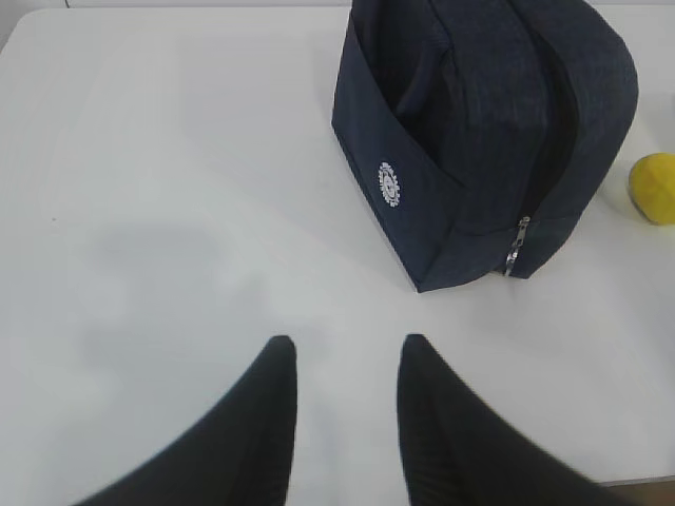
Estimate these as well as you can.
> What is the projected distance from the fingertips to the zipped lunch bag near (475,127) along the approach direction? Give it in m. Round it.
0.16 m
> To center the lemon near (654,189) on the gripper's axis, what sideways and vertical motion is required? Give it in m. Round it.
0.24 m to the right / 0.03 m down
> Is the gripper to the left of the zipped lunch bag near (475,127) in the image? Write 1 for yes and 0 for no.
1
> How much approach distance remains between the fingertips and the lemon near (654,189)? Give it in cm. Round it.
30 cm
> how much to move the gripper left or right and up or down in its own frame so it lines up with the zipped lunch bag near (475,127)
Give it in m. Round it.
0.06 m to the right / 0.03 m up
